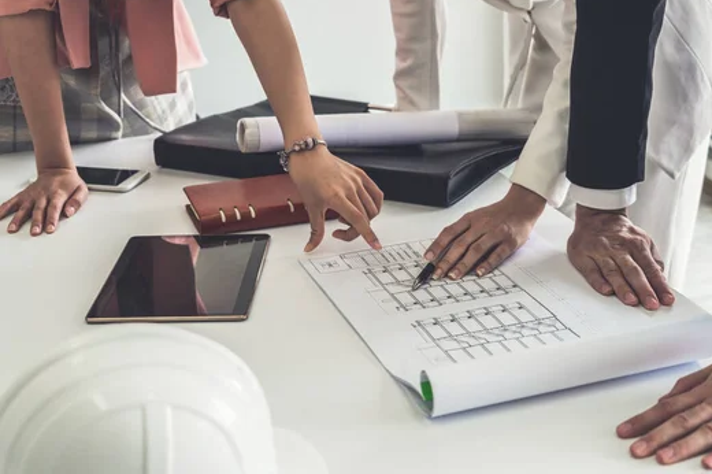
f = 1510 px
Q1. When you look at this picture and think about how far things are from the camera, which would you say is nearer, the rolled blueprint seen at (396,128) or the tablet computer?
A. the rolled blueprint B. the tablet computer
A1. B. the tablet computer

Q2. Is the white shirt cuff seen at (604,197) at less than 4 m from the camera?
A. Yes B. No
A2. A. Yes

Q3. i need the depth for the brown leather notebook seen at (247,204)
A. 1.57 m B. 0.87 m C. 2.85 m D. 5.17 m
A3. A. 1.57 m

Q4. For this image, determine the depth of the spot at pixel (686,86).
A. 1.68 m B. 1.05 m
A4. A. 1.68 m

Q5. Would you say the spot at pixel (448,288) lies more than 0.64 m from where the camera is?
A. Yes B. No
A5. A. Yes

Q6. The spot at pixel (158,225) is how far from the camera?
A. 1.58 m B. 0.50 m C. 0.89 m D. 2.82 m
A6. A. 1.58 m

Q7. Could you estimate how far the spot at pixel (175,237) is from the camera?
A. 2.22 m B. 3.21 m C. 4.63 m D. 1.54 m
A7. D. 1.54 m

Q8. How far are the brown leather notebook seen at (247,204) and the tablet computer seen at (182,280) from each other?
A. 0.15 m B. 0.08 m
A8. A. 0.15 m

